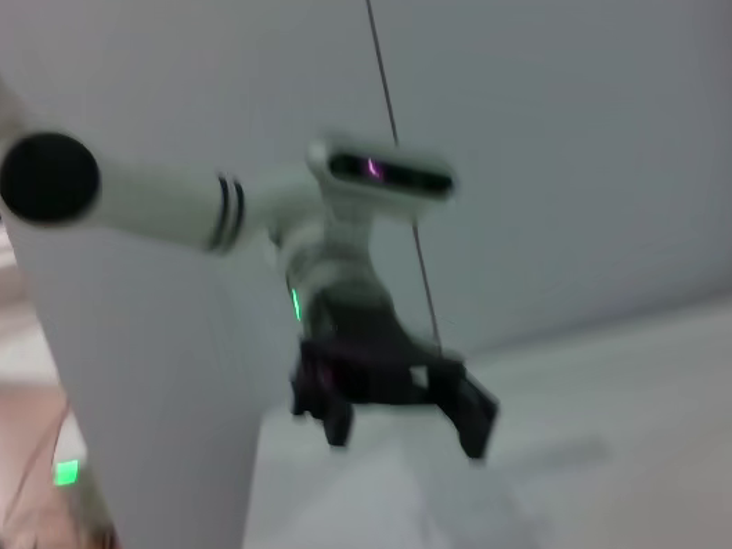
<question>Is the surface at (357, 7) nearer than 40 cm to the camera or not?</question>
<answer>no</answer>
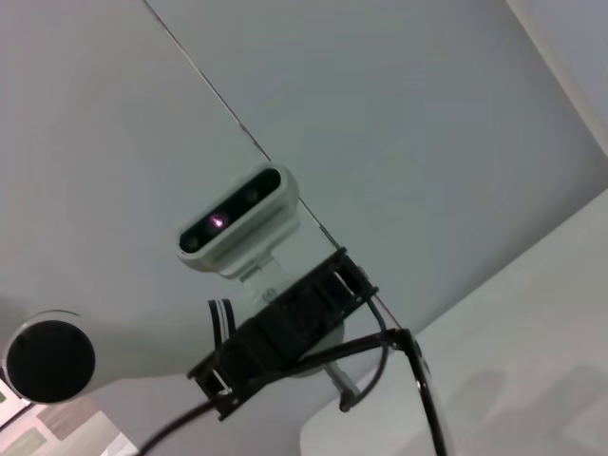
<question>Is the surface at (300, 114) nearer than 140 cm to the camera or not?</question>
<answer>yes</answer>
